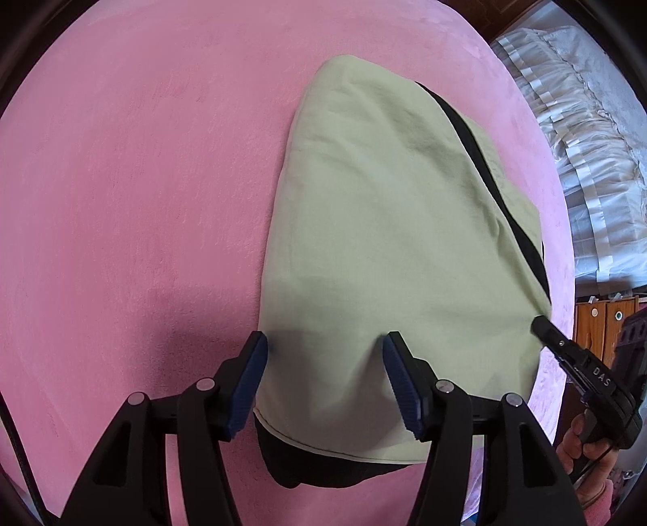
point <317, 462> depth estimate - 105 mm.
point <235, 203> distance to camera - 148 mm.
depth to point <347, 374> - 107 mm.
